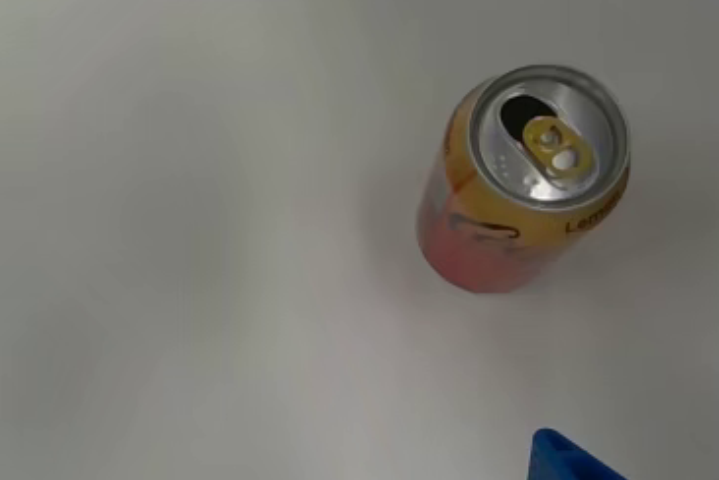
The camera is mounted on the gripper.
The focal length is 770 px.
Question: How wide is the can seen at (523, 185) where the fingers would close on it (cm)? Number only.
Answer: 6.3

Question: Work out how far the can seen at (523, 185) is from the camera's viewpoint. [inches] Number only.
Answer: 10.4

